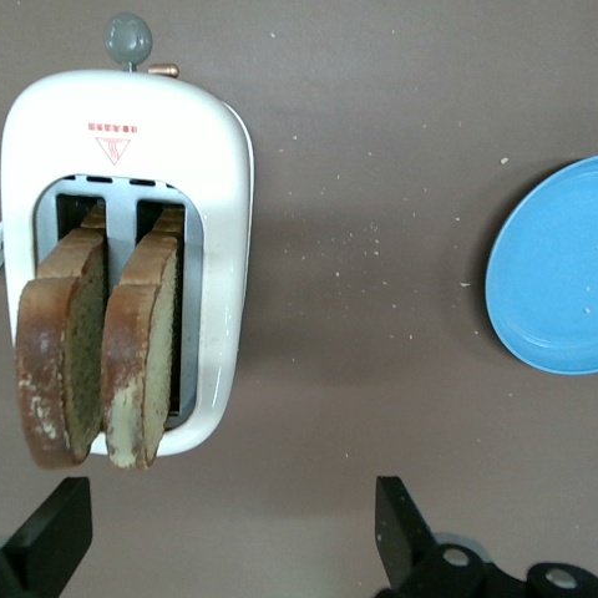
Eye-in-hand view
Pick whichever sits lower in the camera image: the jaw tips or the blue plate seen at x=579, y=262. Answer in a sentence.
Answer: The jaw tips are lower in the camera image.
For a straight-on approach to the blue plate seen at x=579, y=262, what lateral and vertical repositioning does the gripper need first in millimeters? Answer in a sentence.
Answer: To point right at the blue plate seen at x=579, y=262, I need to shift 293 millimeters to the right and 76 millimeters up.
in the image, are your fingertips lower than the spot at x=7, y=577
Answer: No.
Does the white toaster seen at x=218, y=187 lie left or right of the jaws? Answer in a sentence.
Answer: To grasp the white toaster seen at x=218, y=187, the jaws have to slide left.
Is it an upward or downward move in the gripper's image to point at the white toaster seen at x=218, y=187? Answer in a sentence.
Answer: For pointing at the white toaster seen at x=218, y=187, the required shift in the wrist image is up.
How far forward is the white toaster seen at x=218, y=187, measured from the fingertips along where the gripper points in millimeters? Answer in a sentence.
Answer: Looking down the gripper's axis, the fingertips are behind the white toaster seen at x=218, y=187 by 94 millimeters.
